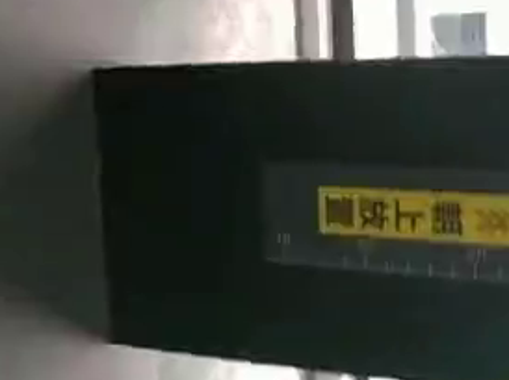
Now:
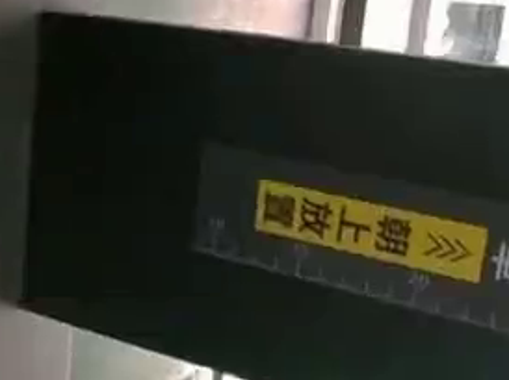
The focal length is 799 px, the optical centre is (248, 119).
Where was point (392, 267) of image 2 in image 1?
[451, 247]
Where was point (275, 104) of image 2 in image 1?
[321, 118]
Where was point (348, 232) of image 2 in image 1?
[405, 222]
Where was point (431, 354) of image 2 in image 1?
[499, 319]
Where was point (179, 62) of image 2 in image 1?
[227, 94]
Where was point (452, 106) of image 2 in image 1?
[481, 94]
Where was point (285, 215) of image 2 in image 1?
[345, 216]
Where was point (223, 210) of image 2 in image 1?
[287, 221]
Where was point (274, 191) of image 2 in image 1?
[332, 196]
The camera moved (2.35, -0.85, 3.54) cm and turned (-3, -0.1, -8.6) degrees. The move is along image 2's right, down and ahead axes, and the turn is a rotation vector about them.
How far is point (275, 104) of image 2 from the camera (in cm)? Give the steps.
In image 1: (321, 118)
Lens distortion: small
Corrected for the turn = (321, 118) rotated by (3, 0.1, 8.6) degrees = (325, 87)
Disparity in x = 325 - 275 = 50 px
Pixels from centre = 325 - 248 = 77 px
Depth = (focal length * move right - pixels from centre * move ahead) / disparity = (799 * 2.35 - 77 * 3.54) / 50 = (1877.65 - 272.58) / 50 = 1605.07 / 50 = 32.1 cm
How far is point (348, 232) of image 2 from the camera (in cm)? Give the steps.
In image 1: (405, 222)
Lens distortion: small
Corrected for the turn = (405, 222) rotated by (3, 0.1, 8.6) degrees = (392, 202)
Disparity in x = 392 - 348 = 44 px
Pixels from centre = 392 - 248 = 144 px
Depth = (focal length * move right - pixels from centre * move ahead) / disparity = (799 * 2.35 - 144 * 3.54) / 44 = (1877.65 - 509.76) / 44 = 1367.89 / 44 = 31.1 cm
